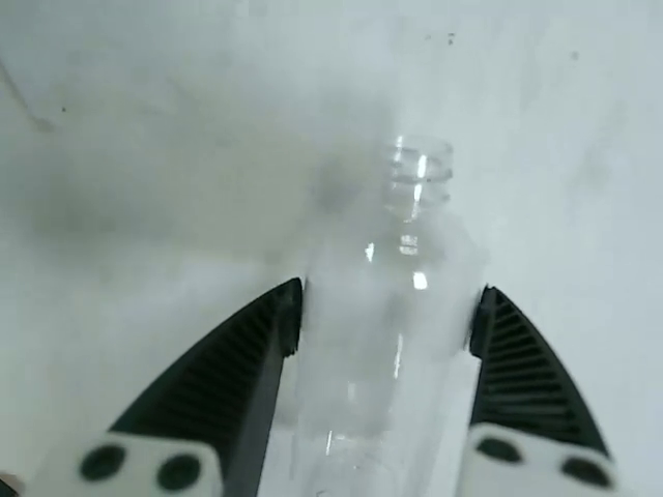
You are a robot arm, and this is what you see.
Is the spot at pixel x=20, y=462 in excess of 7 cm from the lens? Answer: Yep
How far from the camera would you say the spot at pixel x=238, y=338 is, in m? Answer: 0.110 m from the camera.
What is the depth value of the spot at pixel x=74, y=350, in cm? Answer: I'd say 14.3 cm.
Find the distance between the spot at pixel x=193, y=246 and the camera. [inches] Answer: It's 5.1 in away.
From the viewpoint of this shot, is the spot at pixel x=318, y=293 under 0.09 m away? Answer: Nope
